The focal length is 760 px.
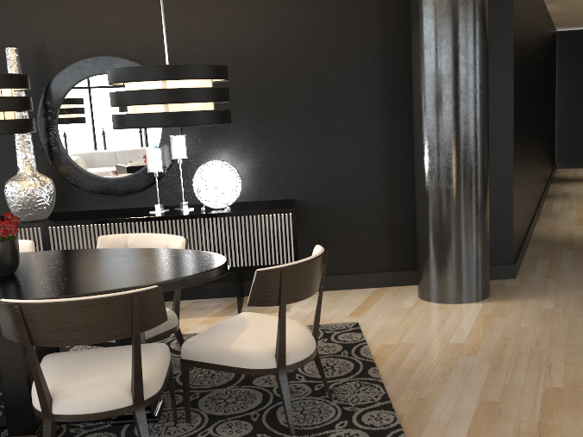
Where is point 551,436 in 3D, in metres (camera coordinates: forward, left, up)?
(3.24, -1.15, -0.96)

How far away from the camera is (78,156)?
5.99 meters

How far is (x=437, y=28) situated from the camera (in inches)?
208

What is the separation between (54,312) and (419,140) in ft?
10.8

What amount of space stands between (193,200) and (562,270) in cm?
317

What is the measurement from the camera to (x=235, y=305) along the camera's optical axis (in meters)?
5.90

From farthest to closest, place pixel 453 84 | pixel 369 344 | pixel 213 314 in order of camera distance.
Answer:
pixel 213 314 → pixel 453 84 → pixel 369 344

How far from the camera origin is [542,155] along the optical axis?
405 inches

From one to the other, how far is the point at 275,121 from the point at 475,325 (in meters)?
2.24

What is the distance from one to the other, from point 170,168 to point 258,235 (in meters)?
1.01

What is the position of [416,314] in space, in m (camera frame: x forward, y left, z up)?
(5.33, -0.89, -0.68)

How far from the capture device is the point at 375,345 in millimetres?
4694

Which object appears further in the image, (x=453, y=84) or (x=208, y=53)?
(x=208, y=53)

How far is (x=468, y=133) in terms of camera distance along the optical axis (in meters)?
5.36

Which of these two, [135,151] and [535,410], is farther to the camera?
[135,151]

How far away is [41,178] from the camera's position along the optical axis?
5.59 meters

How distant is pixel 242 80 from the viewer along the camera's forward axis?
19.5ft

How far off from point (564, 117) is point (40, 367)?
14075 millimetres

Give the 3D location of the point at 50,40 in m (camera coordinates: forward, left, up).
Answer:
(5.88, 1.78, 1.32)

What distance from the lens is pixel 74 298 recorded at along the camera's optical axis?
2940mm

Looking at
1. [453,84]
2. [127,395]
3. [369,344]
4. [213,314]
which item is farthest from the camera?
[213,314]

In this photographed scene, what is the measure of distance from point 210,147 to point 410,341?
230cm
